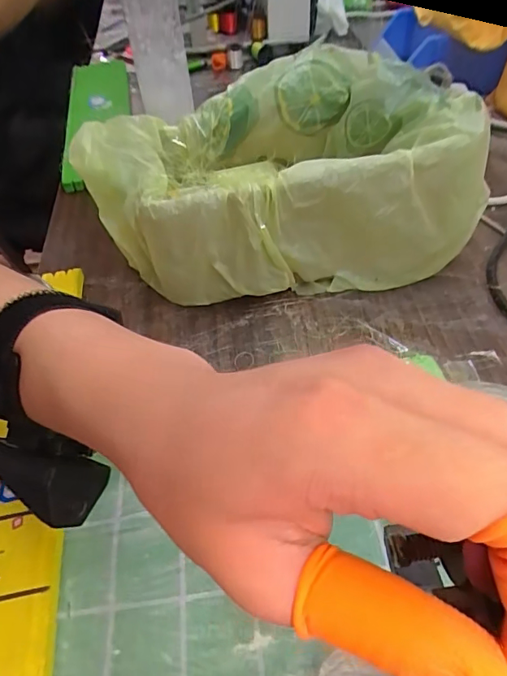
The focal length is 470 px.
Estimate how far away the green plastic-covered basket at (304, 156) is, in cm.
41.0
